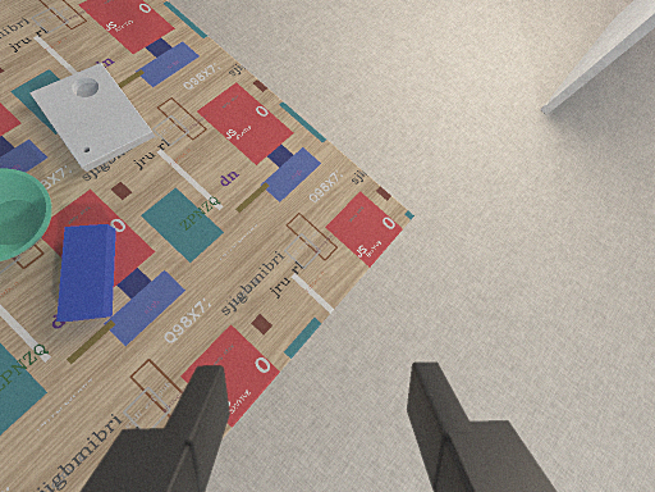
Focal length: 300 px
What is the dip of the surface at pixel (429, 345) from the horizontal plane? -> 0 deg.
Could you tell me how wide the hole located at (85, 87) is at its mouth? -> 24mm.
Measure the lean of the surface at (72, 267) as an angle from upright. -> 90 deg.
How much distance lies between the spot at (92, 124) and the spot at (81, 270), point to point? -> 145mm.
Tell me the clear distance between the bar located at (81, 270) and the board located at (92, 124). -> 60mm.
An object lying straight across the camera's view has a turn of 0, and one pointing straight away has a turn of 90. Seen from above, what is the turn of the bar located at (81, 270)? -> 83 deg.
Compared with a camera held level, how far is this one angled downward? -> 73 deg.
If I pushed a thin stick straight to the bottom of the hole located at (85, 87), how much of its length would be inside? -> 7mm.
